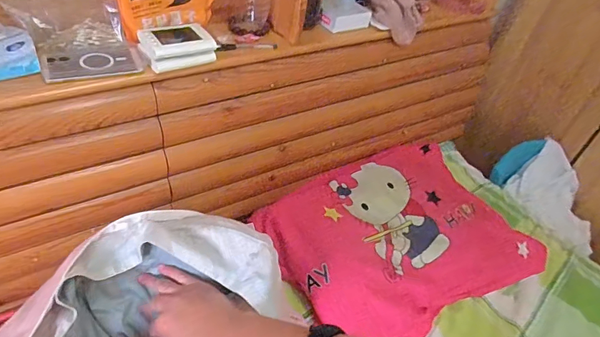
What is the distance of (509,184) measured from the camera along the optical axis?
133.3cm

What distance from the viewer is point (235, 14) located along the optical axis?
0.858m

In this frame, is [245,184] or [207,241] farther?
[245,184]

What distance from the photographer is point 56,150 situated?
65.0 cm

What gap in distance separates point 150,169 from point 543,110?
124.6cm

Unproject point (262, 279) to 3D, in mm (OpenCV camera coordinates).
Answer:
(-45, 130, 494)

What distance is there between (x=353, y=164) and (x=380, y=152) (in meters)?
0.082

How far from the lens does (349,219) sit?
37.42 inches

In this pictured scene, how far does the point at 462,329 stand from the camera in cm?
102.4

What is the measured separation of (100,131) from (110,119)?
2.6cm

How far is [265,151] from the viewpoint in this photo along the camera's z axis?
93.5 cm

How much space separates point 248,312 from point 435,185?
725 mm

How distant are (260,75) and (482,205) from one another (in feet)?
2.142

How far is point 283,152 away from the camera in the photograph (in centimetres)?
95.2

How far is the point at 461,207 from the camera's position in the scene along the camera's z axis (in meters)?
1.081

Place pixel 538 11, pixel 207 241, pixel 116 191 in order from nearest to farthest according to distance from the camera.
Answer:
pixel 207 241 < pixel 116 191 < pixel 538 11

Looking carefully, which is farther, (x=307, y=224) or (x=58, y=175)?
(x=307, y=224)

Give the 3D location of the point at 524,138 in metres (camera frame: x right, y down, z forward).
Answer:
(0.728, -0.100, 1.504)

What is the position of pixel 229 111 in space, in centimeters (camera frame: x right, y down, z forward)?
(-14.0, -11.2, 82.3)

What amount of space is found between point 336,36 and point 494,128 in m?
0.905

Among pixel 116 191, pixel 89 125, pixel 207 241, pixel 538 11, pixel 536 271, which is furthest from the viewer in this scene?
pixel 538 11

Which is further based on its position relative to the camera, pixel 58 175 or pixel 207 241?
pixel 58 175

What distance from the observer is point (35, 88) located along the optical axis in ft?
2.000
